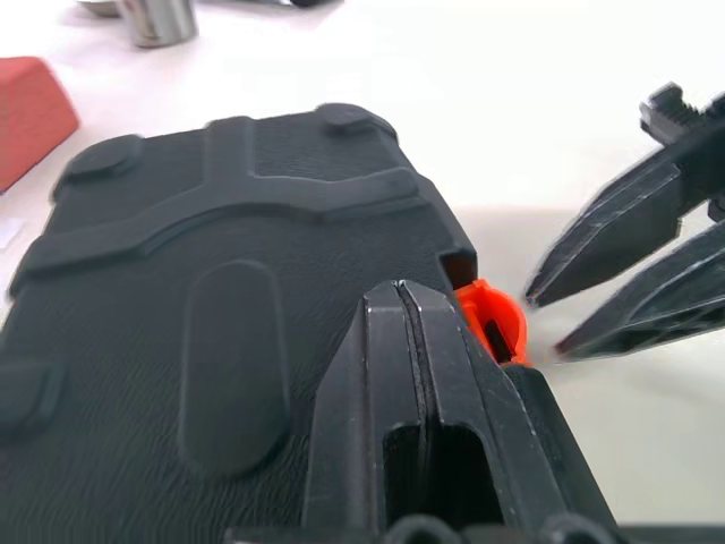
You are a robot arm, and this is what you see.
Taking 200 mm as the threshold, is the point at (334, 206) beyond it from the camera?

nope

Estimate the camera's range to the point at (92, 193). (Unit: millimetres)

Maybe 164 mm.

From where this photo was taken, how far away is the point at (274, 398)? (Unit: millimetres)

93 mm.

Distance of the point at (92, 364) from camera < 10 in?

yep

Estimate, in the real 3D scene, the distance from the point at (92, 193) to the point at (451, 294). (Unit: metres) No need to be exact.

I'd say 0.14 m.

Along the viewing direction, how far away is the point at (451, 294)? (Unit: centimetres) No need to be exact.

11 cm or so.

